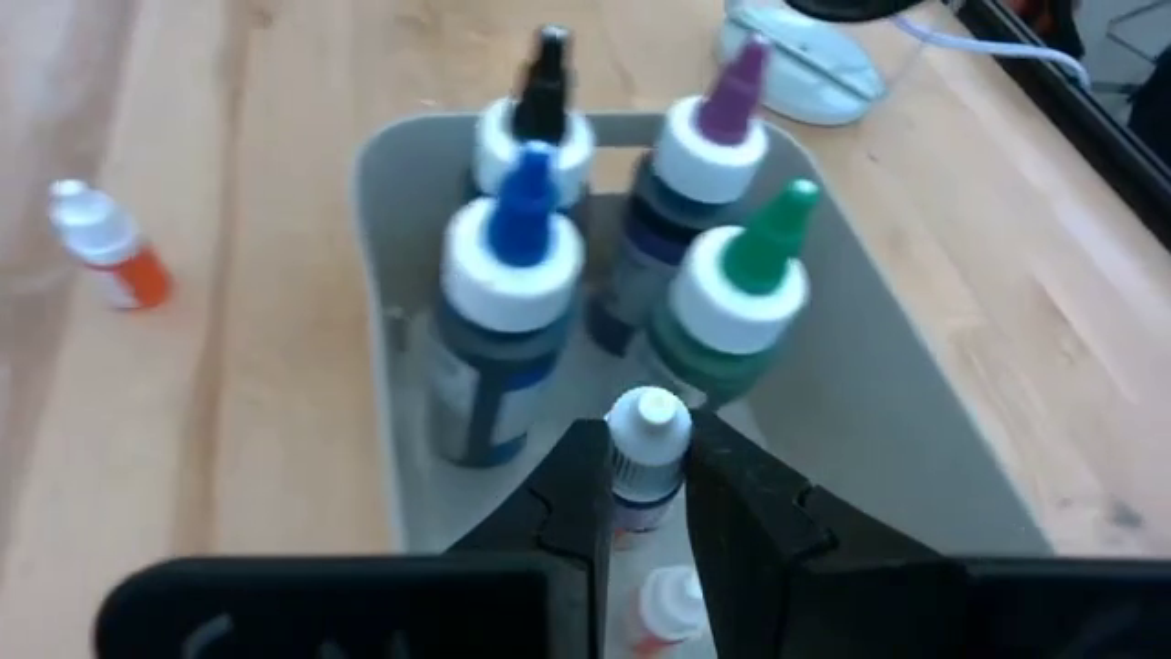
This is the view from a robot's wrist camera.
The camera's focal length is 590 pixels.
- farther from camera: the small white-capped bottle near (99, 235) or the white cap near (738, 321)?
- That's the small white-capped bottle.
- In three-dimensional space, how far apart are the blue-capped bottle near (515, 246) and the small white-capped bottle near (99, 235)?
- Close to 5.7in.
- What's the physical length of the small white-capped bottle near (99, 235)?
- close to 1.9in
